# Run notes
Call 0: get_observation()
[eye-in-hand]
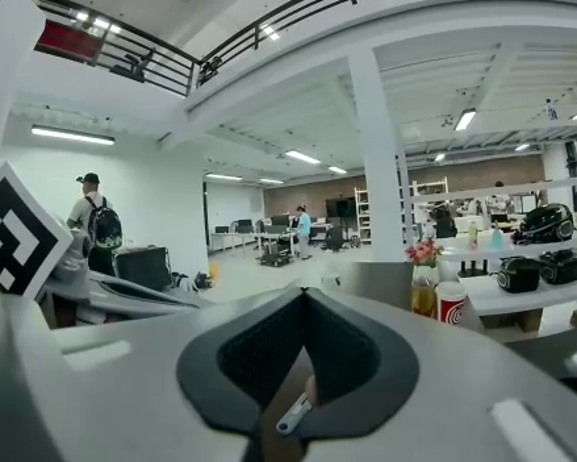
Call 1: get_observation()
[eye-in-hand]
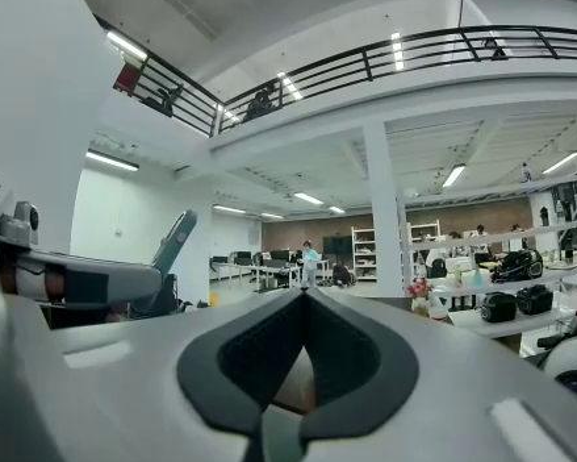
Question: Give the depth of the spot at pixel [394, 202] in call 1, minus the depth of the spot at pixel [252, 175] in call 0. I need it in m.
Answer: -3.94m

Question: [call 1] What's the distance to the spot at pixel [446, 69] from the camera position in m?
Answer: 1.10m

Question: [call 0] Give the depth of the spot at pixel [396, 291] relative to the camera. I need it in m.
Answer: 0.74m

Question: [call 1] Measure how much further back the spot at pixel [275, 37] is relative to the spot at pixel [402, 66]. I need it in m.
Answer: 0.82m

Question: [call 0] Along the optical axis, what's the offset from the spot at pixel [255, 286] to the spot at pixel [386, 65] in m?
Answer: -2.43m

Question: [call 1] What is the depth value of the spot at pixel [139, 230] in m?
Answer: 3.03m

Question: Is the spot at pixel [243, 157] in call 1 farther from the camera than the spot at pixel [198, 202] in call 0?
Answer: No

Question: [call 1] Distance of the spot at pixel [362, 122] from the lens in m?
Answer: 1.62m

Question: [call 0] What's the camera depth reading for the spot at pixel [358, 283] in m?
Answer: 0.89m

